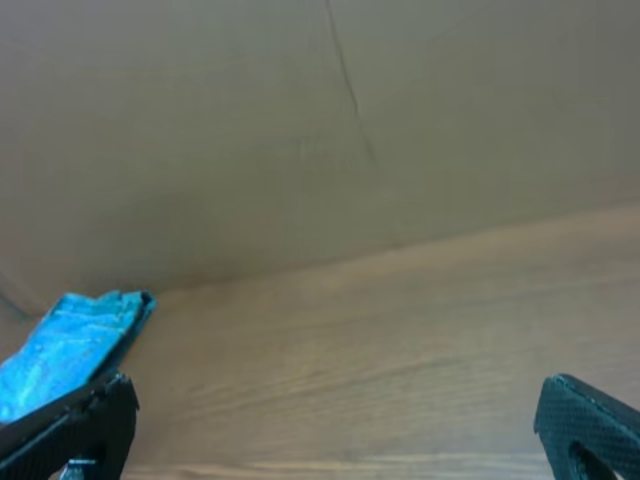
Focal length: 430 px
The distance from the camera to pixel 78,318 comes out to 0.829 metres.
The distance from the camera to pixel 614,191 comes out to 0.614 metres.
The distance from the camera to pixel 326,352 comes out to 0.589 metres.
The distance from the camera to pixel 124,162 comes out to 0.731 metres.
